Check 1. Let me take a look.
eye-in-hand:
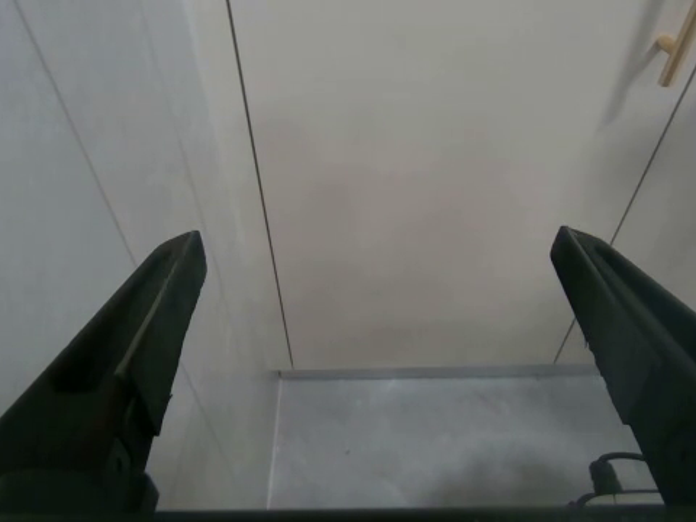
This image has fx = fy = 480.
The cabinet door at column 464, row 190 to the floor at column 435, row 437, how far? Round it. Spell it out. forty-two centimetres
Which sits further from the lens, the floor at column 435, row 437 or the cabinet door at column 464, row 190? the floor
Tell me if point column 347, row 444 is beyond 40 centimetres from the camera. yes
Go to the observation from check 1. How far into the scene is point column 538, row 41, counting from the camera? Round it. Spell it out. forty centimetres
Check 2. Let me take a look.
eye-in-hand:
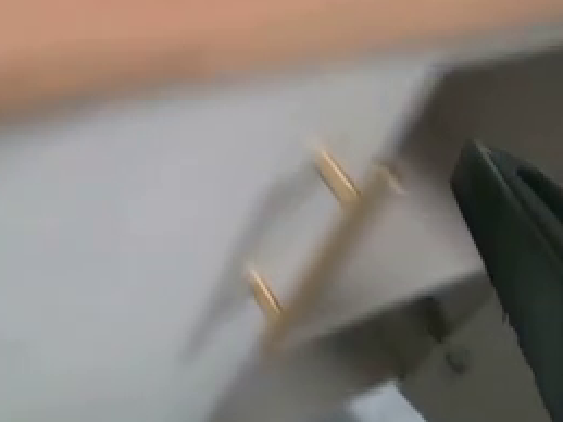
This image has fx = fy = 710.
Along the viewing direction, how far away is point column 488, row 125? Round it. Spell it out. seventy-nine centimetres
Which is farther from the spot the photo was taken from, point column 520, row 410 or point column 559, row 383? point column 520, row 410
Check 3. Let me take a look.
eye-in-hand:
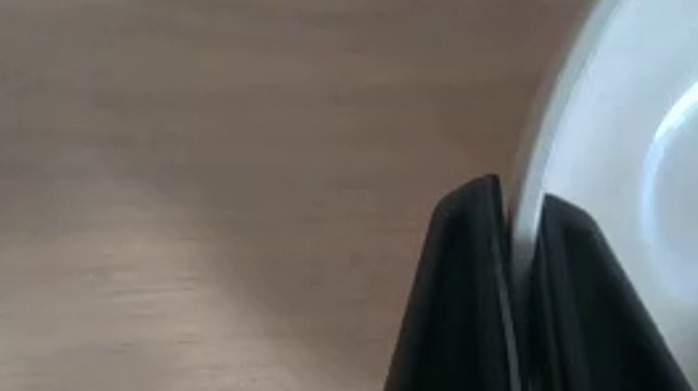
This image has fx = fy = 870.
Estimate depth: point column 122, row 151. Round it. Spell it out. fifteen centimetres
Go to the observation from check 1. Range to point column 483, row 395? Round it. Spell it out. seventy-nine centimetres
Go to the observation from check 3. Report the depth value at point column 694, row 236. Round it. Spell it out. eighteen centimetres
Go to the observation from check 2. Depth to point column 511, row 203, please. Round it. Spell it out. twelve centimetres
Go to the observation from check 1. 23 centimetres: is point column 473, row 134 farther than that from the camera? yes
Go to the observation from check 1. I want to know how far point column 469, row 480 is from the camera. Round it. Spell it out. sixty-nine centimetres
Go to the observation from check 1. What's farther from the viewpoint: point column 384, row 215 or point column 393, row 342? point column 393, row 342
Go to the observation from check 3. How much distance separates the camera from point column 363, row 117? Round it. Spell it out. sixteen centimetres
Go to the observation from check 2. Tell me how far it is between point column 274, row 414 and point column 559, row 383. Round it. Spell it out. seventy-five centimetres
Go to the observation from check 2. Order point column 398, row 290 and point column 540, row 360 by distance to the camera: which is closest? point column 540, row 360
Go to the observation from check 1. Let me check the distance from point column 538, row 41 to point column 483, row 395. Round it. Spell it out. fifty-seven centimetres
